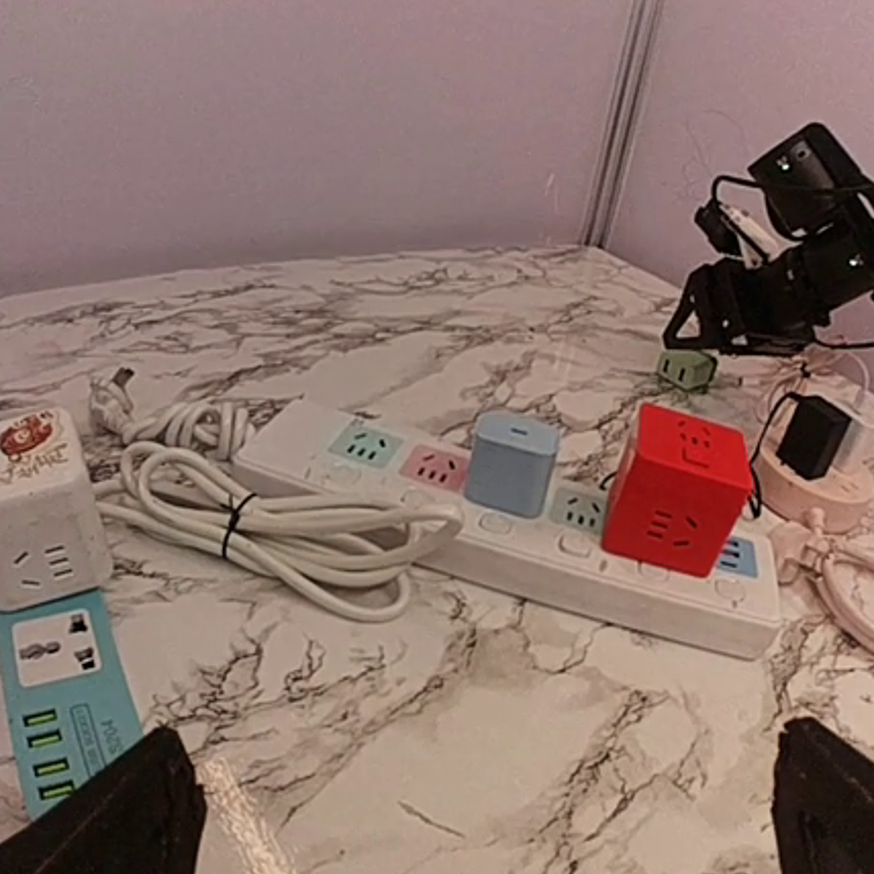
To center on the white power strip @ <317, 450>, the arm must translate left.
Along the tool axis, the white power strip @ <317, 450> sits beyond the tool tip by 267 mm.
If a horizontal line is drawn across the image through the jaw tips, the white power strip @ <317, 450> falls above it.
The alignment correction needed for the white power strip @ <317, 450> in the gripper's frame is 90 mm to the left and 86 mm down.
